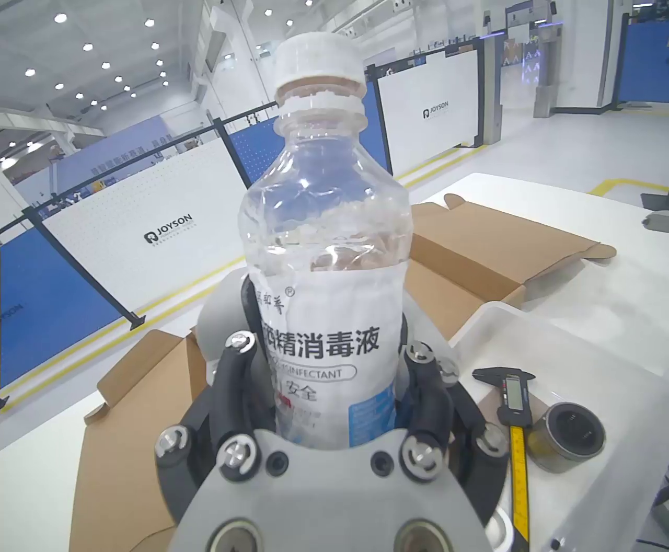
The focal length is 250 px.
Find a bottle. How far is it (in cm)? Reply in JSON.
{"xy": [325, 252], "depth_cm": 7.9}
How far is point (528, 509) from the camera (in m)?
0.223
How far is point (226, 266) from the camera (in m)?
2.445
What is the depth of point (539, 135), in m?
2.678
